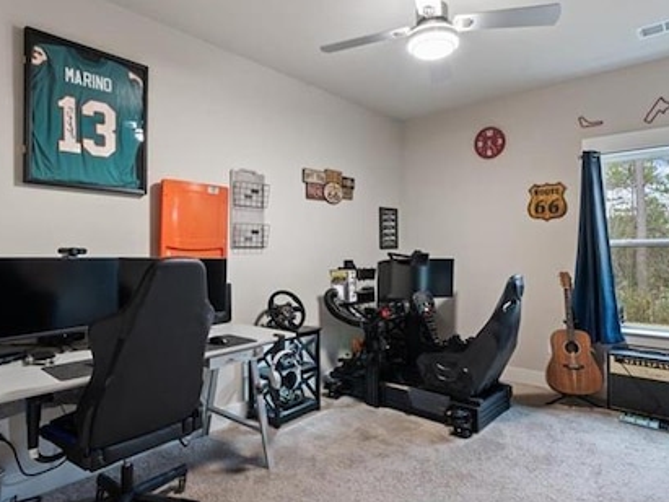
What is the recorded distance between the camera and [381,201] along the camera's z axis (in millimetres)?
4954

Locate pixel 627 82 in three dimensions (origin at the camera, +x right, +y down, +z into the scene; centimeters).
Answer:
(239, -137, 362)

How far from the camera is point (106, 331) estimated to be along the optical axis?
5.79 feet

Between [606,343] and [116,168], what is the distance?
12.3 feet

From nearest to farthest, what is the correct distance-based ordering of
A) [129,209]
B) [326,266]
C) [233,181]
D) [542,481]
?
[542,481] → [129,209] → [233,181] → [326,266]

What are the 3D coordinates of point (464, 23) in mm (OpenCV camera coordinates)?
(653, -1129, 2272)

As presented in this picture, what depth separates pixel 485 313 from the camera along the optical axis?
4.53 metres

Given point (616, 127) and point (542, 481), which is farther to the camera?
point (616, 127)

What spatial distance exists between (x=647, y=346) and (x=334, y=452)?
264 cm

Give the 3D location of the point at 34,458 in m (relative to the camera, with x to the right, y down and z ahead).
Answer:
(-1.51, 1.06, 2.46)

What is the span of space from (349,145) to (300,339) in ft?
6.70

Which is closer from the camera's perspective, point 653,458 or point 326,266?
point 653,458

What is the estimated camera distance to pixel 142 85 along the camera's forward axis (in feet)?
9.78

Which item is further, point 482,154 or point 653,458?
point 482,154

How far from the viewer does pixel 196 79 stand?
331cm

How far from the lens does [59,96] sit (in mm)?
2635

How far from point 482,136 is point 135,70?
310cm

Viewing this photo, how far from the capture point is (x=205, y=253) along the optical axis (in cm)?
326

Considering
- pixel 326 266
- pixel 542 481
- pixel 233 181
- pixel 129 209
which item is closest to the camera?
pixel 542 481

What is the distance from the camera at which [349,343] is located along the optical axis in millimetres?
4425

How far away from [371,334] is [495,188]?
193 centimetres

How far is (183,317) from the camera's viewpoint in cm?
191

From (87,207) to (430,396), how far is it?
2600 millimetres
